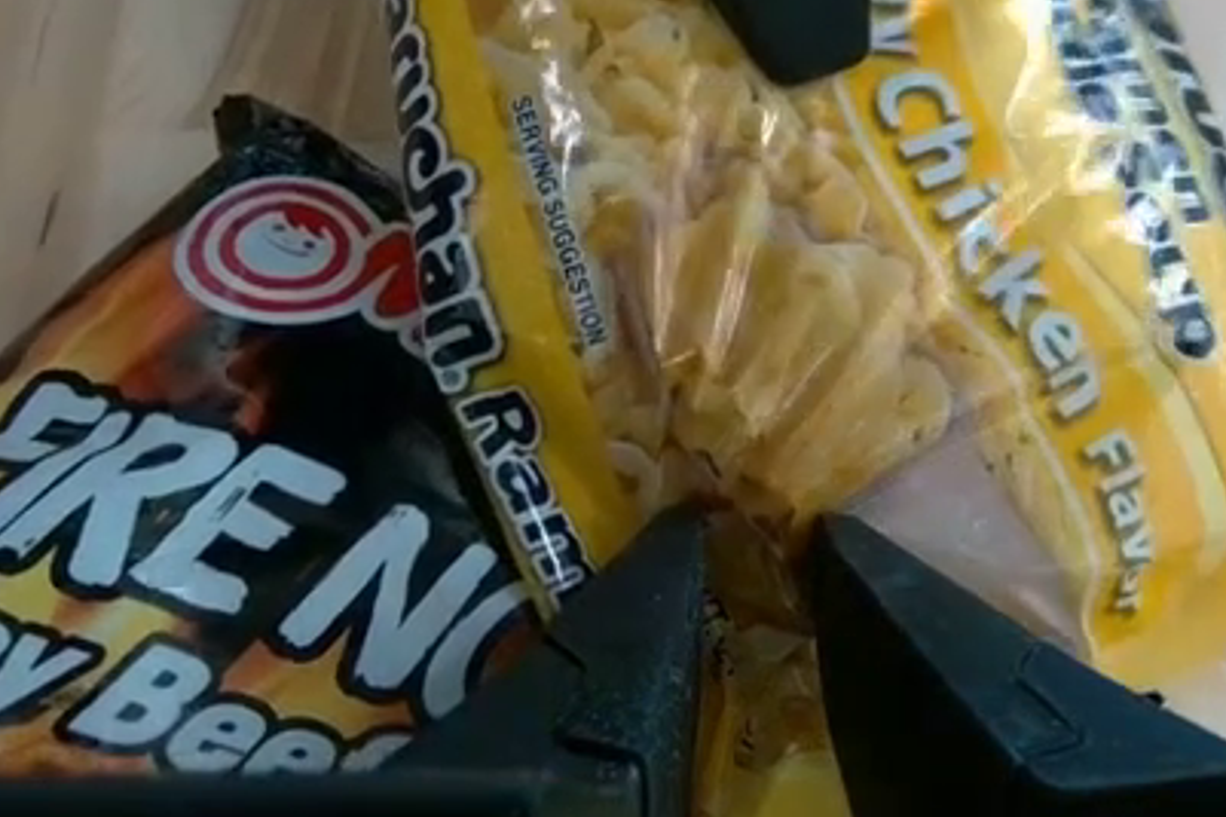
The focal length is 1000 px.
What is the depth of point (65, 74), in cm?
13.0
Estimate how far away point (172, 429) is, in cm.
11.0
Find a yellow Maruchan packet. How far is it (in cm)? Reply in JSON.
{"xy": [900, 298], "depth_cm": 10.6}
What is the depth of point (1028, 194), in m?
0.11
